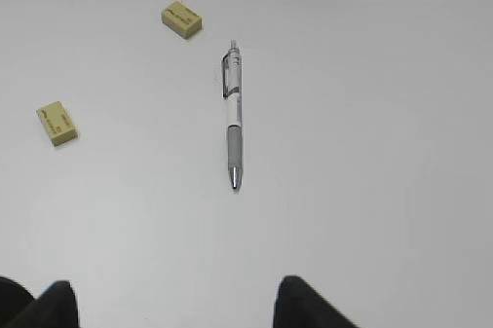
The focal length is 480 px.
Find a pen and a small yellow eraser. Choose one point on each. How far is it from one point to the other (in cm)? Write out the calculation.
Pen: pixel (232, 60), depth: about 41.4 cm
Small yellow eraser: pixel (58, 126), depth: about 38.5 cm
Gap across the image: about 15.5 cm
Depth gap = 41.4 - 38.5 = 2.9 cm
Total distance = sqrt(gap across the image^2 + depth gap^2) = sqrt(15.5^2 + 2.9^2) = 15.8 cm
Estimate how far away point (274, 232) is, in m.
0.35
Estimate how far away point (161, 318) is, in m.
0.33
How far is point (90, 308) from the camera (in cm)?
33.4
